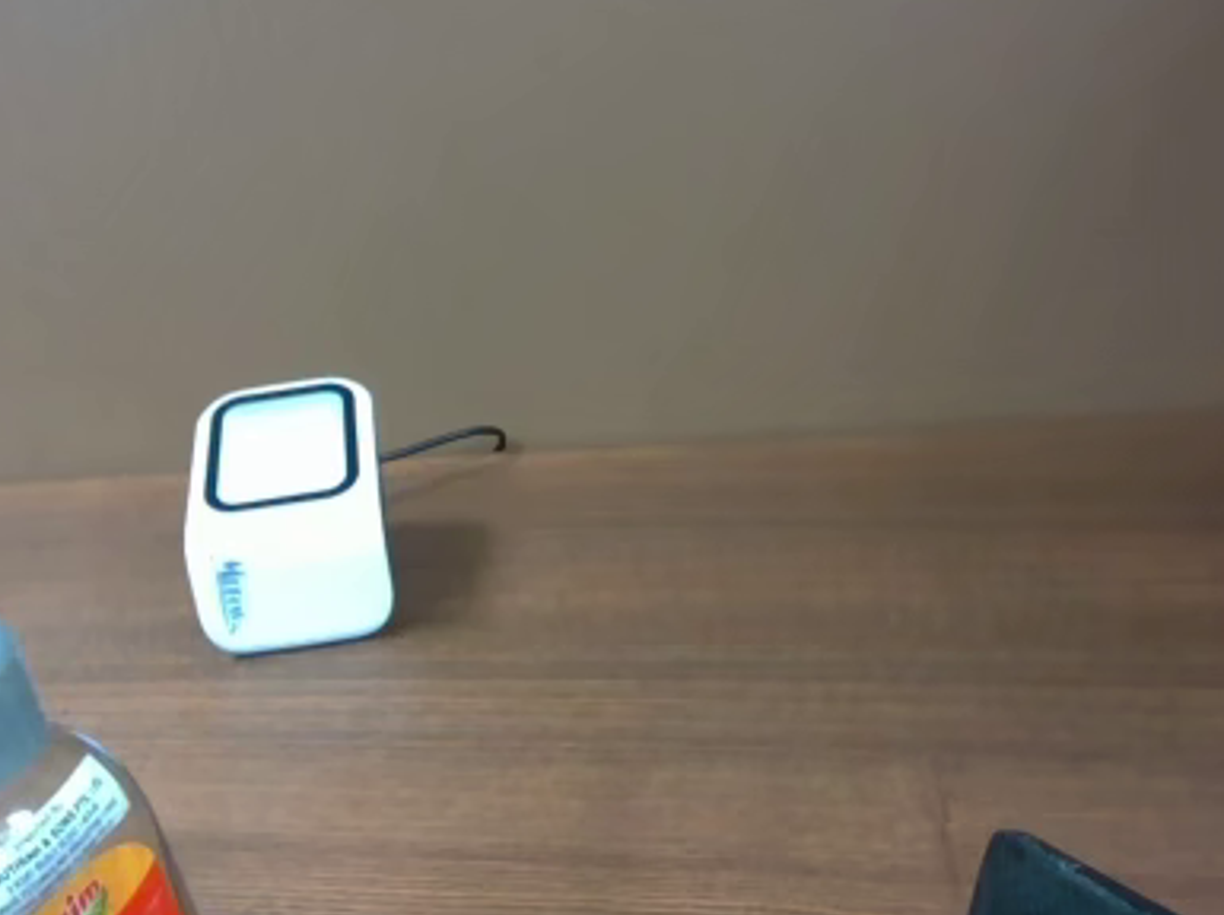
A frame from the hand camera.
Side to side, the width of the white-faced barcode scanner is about 8.7 centimetres.
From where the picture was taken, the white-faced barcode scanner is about 45.3 centimetres away.
